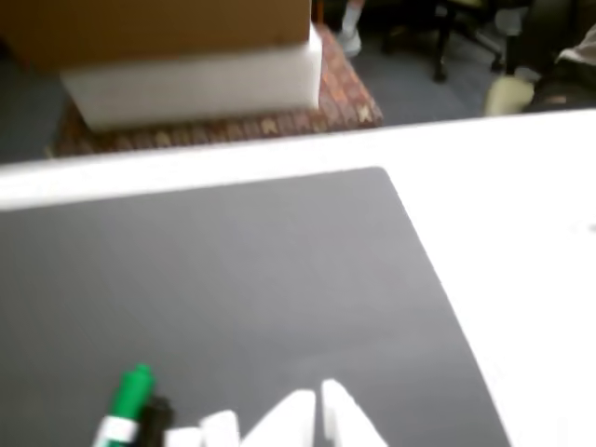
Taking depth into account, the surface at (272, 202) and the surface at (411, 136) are one hundred sixty millimetres apart.
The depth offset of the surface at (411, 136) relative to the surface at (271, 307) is ninety-six millimetres.
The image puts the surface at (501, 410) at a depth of one hundred ninety-eight millimetres.
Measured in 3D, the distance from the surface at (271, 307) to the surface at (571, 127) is three hundred sixty-four millimetres.
